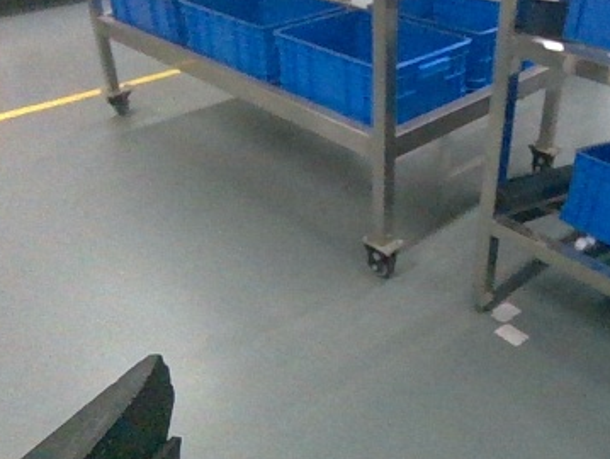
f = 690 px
> what is distance of the point at column 124, row 0 to the camera
7.7 feet
> Which one is deeper in the image, the point at column 530, row 340 or the point at column 355, row 259?
the point at column 355, row 259
> what is distance of the point at column 461, row 339 to the camera
5.0 feet
> Which has the lower depth value, the point at column 216, row 43 or the point at column 602, row 31?
the point at column 602, row 31
> Find the real distance, not the image one, between the point at column 124, row 0 and the point at column 214, row 60.
1.7 feet
> How far does the camera sit from the point at column 214, row 60?
6.7 feet
